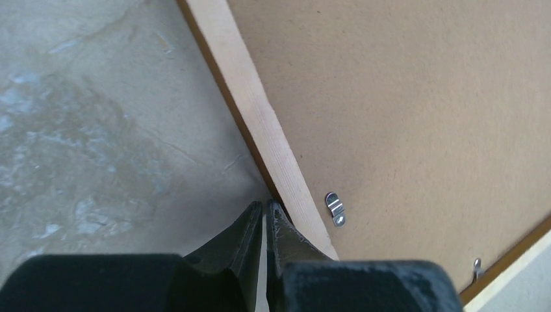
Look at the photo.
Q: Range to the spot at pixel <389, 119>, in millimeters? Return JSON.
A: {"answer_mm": 166}
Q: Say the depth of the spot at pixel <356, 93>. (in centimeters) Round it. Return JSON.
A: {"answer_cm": 16}
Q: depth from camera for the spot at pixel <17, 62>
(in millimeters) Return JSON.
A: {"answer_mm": 104}
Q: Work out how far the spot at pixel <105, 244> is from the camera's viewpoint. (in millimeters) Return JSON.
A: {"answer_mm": 127}
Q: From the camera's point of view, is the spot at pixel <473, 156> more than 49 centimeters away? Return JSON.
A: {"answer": false}
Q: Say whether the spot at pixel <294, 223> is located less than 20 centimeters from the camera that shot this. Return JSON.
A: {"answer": true}
